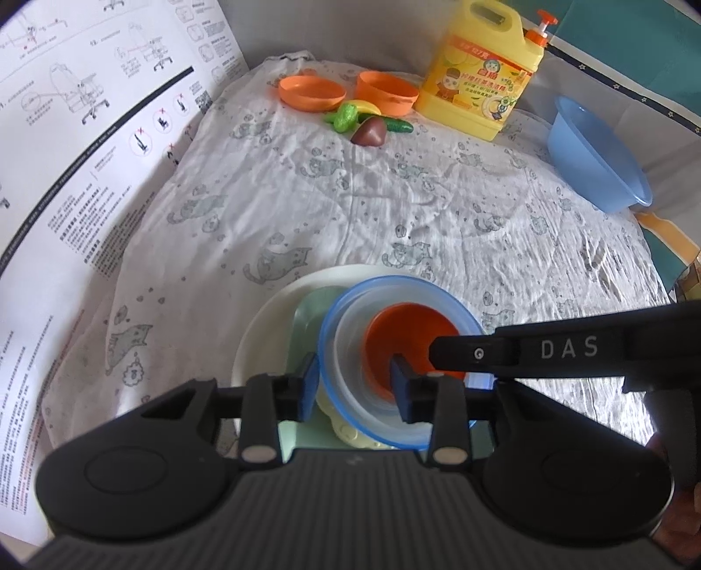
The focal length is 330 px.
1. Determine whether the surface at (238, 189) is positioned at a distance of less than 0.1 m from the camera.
no
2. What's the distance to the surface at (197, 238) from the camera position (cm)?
~24.6 cm
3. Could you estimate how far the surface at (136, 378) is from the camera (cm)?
~17.5 cm
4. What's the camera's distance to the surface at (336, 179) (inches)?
~12.7 in
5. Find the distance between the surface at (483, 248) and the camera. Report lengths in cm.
~32.2 cm
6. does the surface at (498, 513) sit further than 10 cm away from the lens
no
